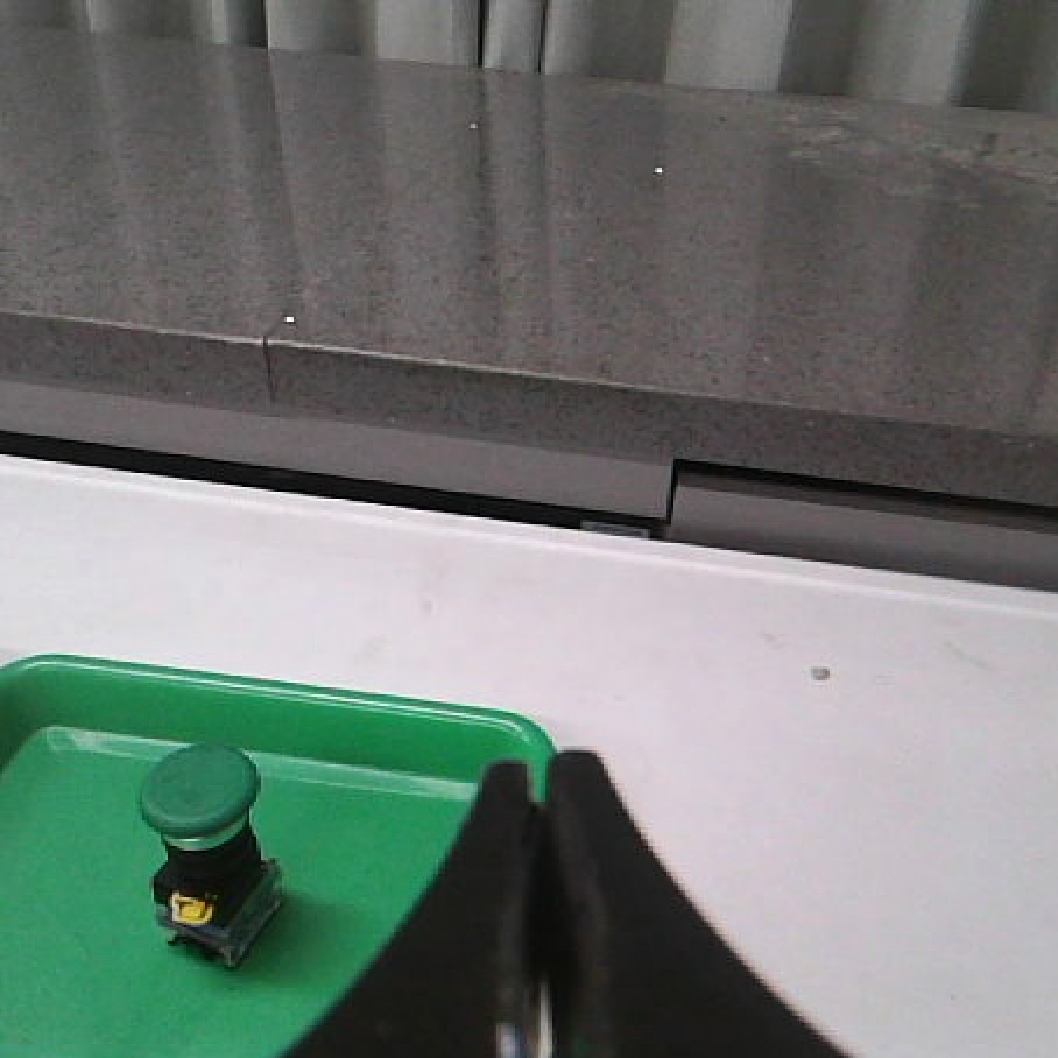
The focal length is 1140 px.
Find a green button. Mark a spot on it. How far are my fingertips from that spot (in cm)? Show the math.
Where the fingertips would meet: pixel (556, 844), depth ≈ 11.7 cm
Green button: pixel (201, 791), depth ≈ 37.7 cm
Ahead = object depth - fingertip depth = 37.7 - 11.7 = 26.0 cm
Right of the fingertips ≈ -11.5 cm
Down from the fingertips ≈ 5.2 cm
Total distance = √(ahead² + right² + down²) = √(26.0² + (-11.5)² + 5.2²) = 28.9 cm
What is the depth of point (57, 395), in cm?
66.4
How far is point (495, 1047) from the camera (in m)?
0.068
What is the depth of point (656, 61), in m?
1.112
